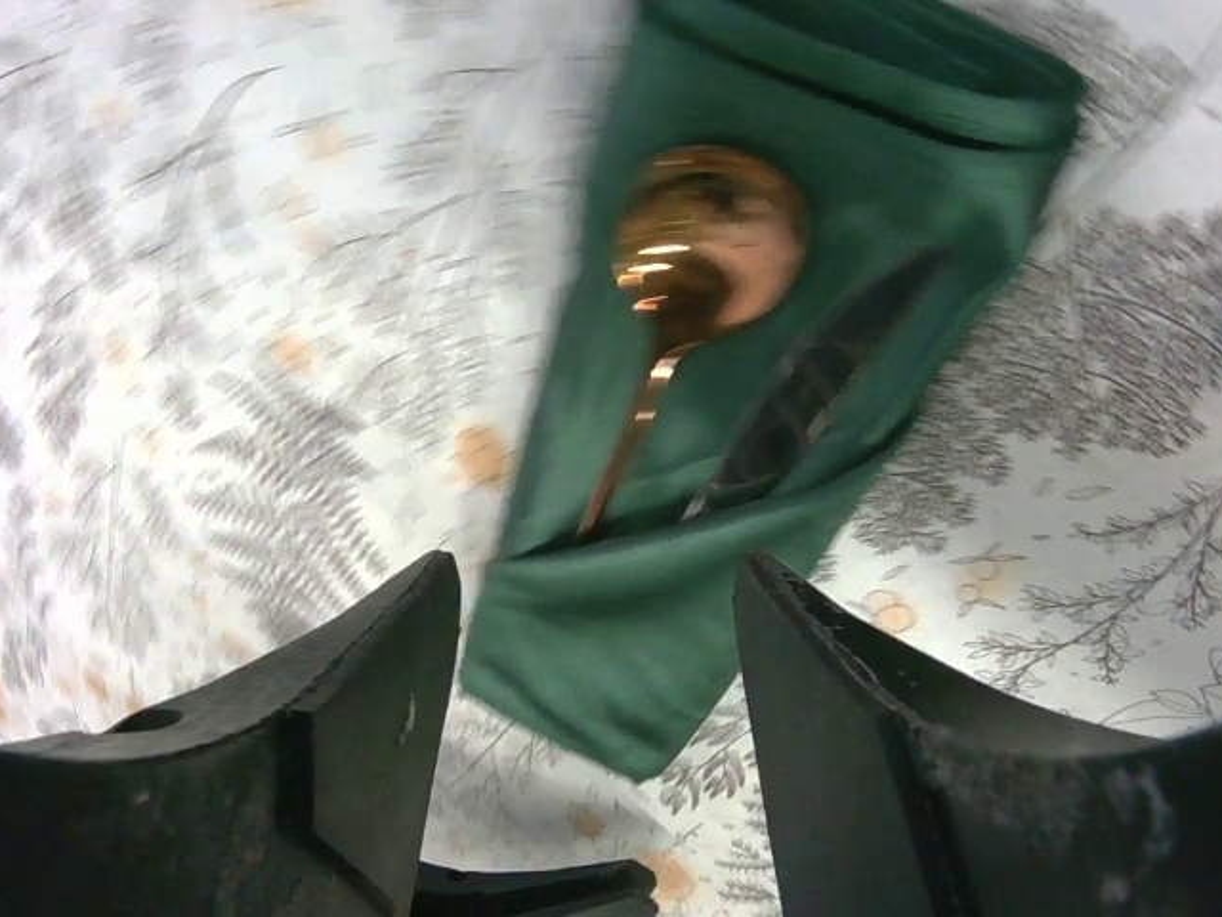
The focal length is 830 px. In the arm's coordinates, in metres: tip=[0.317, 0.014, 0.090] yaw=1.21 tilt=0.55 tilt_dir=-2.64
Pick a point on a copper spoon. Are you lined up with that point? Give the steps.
Copper spoon: pixel (713, 224)
Spot straight below the gripper: (723, 405)
Gap right in the picture ≈ -0.002 m
Gap up in the picture ≈ 0.047 m
Picture right, in the arm's axes = (cos(yaw), sin(yaw)) = (cos(1.21), sin(1.21)) = (0.353, 0.936)
Picture up, in the arm's axes = (-sin(yaw), cos(yaw)) = (-0.936, 0.353)
Move = gap right · picture right + gap up · picture up = -0.002 · (0.353, 0.936) + 0.047 · (-0.936, 0.353) = (-0.045, 0.015) m
New position = tip + move = (0.317, 0.014) + (-0.045, 0.015) = (0.272, 0.029) m
Length of the move = √((-0.045)² + 0.015²) = 0.047 m
Lined up (within 0.02 m)? 0.047 ≥ 0.02, so no
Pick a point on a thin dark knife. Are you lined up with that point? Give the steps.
Thin dark knife: pixel (791, 415)
Spot straight below the gripper: (723, 405)
Gap right in the picture ≈ 0.017 m
Gap up in the picture ≈ 0.001 m
Picture right, in the arm's axes = (cos(yaw), sin(yaw)) = (cos(1.21), sin(1.21)) = (0.353, 0.936)
Picture up, in the arm's axes = (-sin(yaw), cos(yaw)) = (-0.936, 0.353)
Move = gap right · picture right + gap up · picture up = 0.017 · (0.353, 0.936) + 0.001 · (-0.936, 0.353) = (0.005, 0.016) m
New position = tip + move = (0.317, 0.014) + (0.005, 0.016) = (0.322, 0.030) m
Length of the move = √(0.005² + 0.016²) = 0.017 m
Lined up (within 0.02 m)? 0.017 < 0.02, so yes
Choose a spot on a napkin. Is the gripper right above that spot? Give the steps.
Napkin: pixel (904, 106)
Spot straight below the gripper: (723, 405)
Gap right in the picture ≈ 0.033 m
Gap up in the picture ≈ 0.072 m
Picture right, in the arm's axes = (cos(yaw), sin(yaw)) = (cos(1.21), sin(1.21)) = (0.353, 0.936)
Picture up, in the arm's axes = (-sin(yaw), cos(yaw)) = (-0.936, 0.353)
Move = gap right · picture right + gap up · picture up = 0.033 · (0.353, 0.936) + 0.072 · (-0.936, 0.353) = (-0.056, 0.056) m
New position = tip + move = (0.317, 0.014) + (-0.056, 0.056) = (0.261, 0.070) m
Length of the move = √((-0.056)² + 0.056²) = 0.079 m
Lined up (within 0.02 m)? 0.079 ≥ 0.02, so no
